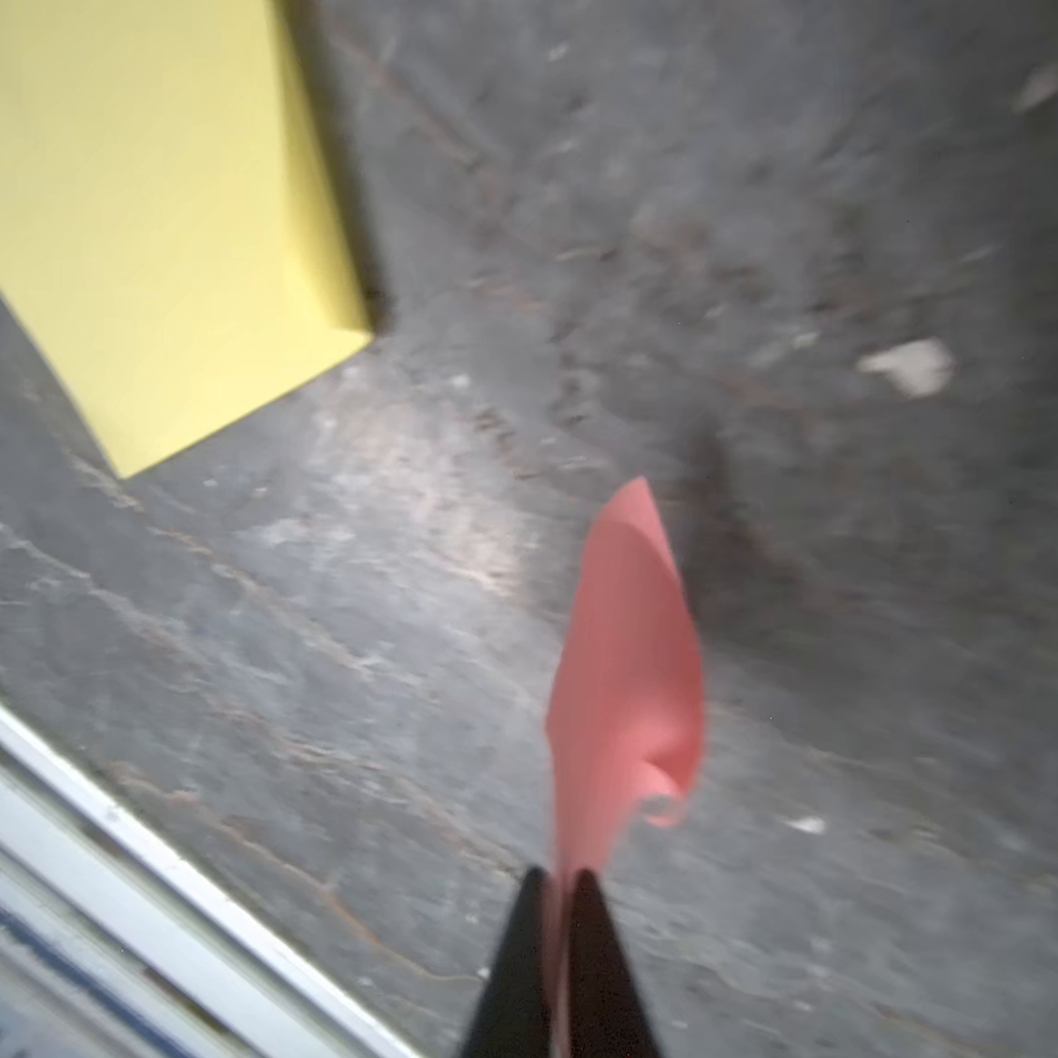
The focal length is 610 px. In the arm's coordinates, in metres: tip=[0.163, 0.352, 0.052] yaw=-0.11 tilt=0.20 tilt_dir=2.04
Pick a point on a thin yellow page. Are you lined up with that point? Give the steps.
Thin yellow page: pixel (99, 130)
Spot straight below the gripper: (592, 737)
Error right in the picture ≈ -0.086 m
Error up in the picture ≈ 0.108 m
Picture right, in the arm's axes = (cos(yaw), sin(yaw)) = (cos(-0.11), sin(-0.11)) = (0.994, -0.110)
Picture up, in the arm's axes = (-sin(yaw), cos(yaw)) = (0.110, 0.994)
Move = error right · picture right + error up · picture up = -0.086 · (0.994, -0.110) + 0.108 · (0.110, 0.994) = (-0.074, 0.117) m
Target = tip + move = (0.163, 0.352) + (-0.074, 0.117) = (0.089, 0.469) m
Length of the move = √((-0.074)² + 0.117²) = 0.138 m
Lined up (within 0.02 m)? 0.138 ≥ 0.02, so no
